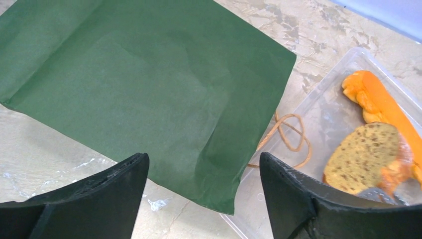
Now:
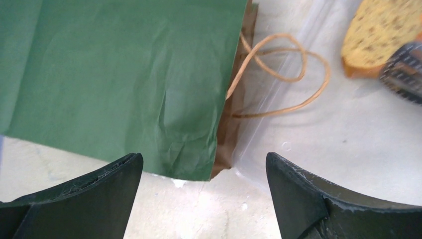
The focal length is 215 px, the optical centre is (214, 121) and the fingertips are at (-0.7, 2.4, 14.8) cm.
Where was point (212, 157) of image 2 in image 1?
[233, 194]
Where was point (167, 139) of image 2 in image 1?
[205, 169]
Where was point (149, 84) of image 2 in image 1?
[199, 116]
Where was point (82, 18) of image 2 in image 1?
[148, 29]
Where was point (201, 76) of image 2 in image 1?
[245, 126]
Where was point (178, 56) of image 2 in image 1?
[231, 103]
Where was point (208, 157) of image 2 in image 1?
[231, 193]
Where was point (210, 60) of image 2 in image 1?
[254, 117]
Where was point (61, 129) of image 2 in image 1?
[89, 121]
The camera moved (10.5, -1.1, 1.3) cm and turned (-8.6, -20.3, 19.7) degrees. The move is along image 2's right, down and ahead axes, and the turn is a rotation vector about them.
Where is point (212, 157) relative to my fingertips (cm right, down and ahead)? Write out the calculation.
Same point in image 1: (233, 194)
Lens distortion: small
With the camera's turn undone = (233, 194) rotated by (8.6, 20.3, -19.7) degrees = (333, 141)
Disparity in x = 333 - 212 = 121 px
Pixels from centre = 333 - 214 = 119 px
Depth = (focal length × move right - pixels from centre × move ahead) / disparity = (215 × 10.5 - 119 × 1.3) / 121 = (2257.5 - 154.7) / 121 = 2102.8 / 121 = 17.4 cm
Right of the camera = (x - centre x) × depth / focal length = (212 - 214) × 17.4 / 215 = -0.2 cm
Down from the camera = (y - centre y) × depth / focal length = (157 - 121) × 17.4 / 215 = 2.9 cm
From the fingertips = (right, down, depth) - fingertips = (-0.2, 2.9, 17.4) - (-0.7, 2.4, 14.8) = (0.5, 0.5, 2.6) cm
Between the fingers? no
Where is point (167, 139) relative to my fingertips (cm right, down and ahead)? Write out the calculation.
Same point in image 1: (205, 169)
Lens distortion: small
With the camera's turn undone = (205, 169) rotated by (8.6, 20.3, -19.7) degrees = (294, 125)
Disparity in x = 294 - 167 = 127 px
Pixels from centre = 294 - 214 = 80 px
Depth = (focal length × move right - pixels from centre × move ahead) / disparity = (215 × 10.5 - 80 × 1.3) / 127 = (2257.5 - 104) / 127 = 2153.5 / 127 = 17.0 cm
Right of the camera = (x - centre x) × depth / focal length = (167 - 214) × 17.0 / 215 = -3.7 cm
Down from the camera = (y - centre y) × depth / focal length = (139 - 121) × 17.0 / 215 = 1.4 cm
From the fingertips = (right, down, depth) - fingertips = (-3.7, 1.4, 17.0) - (-0.7, 2.4, 14.8) = (-3.0, -1.0, 2.2) cm
Between the fingers? no
